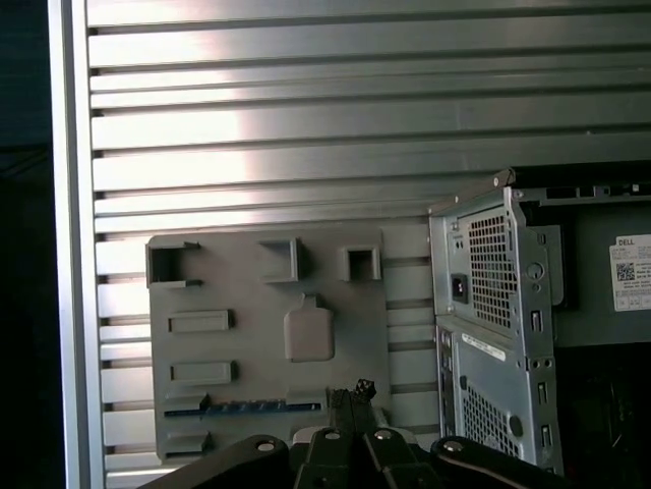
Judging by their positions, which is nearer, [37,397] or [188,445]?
[188,445]

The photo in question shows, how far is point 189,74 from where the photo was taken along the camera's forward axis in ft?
1.27

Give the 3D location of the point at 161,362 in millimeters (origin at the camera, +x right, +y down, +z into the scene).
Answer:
(-150, 103, 370)

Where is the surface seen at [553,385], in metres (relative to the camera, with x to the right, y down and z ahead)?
(0.122, 0.072, 0.213)

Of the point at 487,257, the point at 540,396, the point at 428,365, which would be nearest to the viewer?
the point at 540,396

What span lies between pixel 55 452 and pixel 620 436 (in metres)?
1.42

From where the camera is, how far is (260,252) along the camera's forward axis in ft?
1.23

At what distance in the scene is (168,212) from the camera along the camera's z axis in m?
0.38

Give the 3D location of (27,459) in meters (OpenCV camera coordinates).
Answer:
(-0.880, 0.624, 1.186)

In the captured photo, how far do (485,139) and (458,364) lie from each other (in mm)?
216

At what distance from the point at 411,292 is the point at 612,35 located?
32.4 cm

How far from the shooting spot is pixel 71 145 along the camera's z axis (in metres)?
0.38

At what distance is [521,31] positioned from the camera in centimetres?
39.3

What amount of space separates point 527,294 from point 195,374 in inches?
11.11

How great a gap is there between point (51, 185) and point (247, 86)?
1114mm

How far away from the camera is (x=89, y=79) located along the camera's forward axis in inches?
15.25

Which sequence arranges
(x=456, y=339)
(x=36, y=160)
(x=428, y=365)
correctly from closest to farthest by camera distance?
(x=456, y=339) → (x=428, y=365) → (x=36, y=160)

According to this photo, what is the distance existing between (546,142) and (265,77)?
280 mm

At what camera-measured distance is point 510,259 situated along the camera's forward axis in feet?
0.72

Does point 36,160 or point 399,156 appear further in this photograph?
point 36,160

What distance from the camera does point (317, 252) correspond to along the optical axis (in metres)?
0.38

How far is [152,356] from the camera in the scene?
14.59 inches
